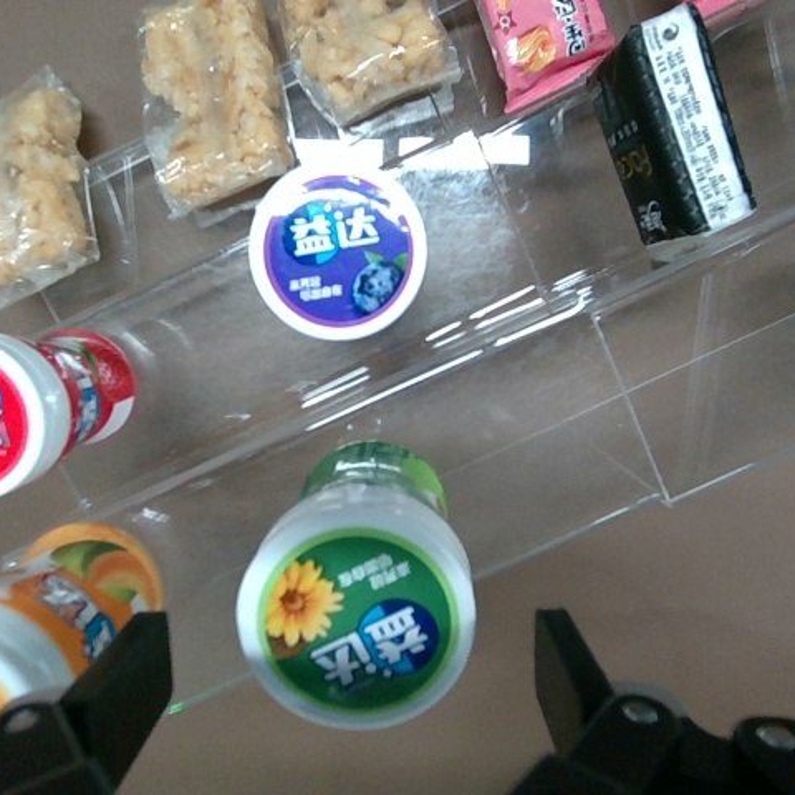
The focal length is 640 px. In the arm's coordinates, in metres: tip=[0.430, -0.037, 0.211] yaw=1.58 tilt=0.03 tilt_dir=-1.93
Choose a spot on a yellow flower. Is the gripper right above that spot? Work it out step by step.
Yellow flower: at (300, 603)
Where the gripper would land: (358, 617)
Offset right in the picture ~ -0.012 m
Offset up in the picture ~ 0.009 m
Picture right, in the arm's axes = (cos(yaw), sin(yaw)) = (cos(1.58), sin(1.58)) = (-0.009, 1.000)
Picture up, in the arm's axes = (-sin(yaw), cos(yaw)) = (-1.000, -0.009)
Move = offset right * picture right + offset up * picture up = -0.012 * (-0.009, 1.000) + 0.009 * (-1.000, -0.009) = (-0.009, -0.012) m
Goal = tip + move = (0.430, -0.037) + (-0.009, -0.012) = (0.421, -0.049) m
Length of the move = sqrt((-0.009)**2 + (-0.012)**2) = 0.015 m
Lined up (within 0.02 m)? 0.015 < 0.02, so yes
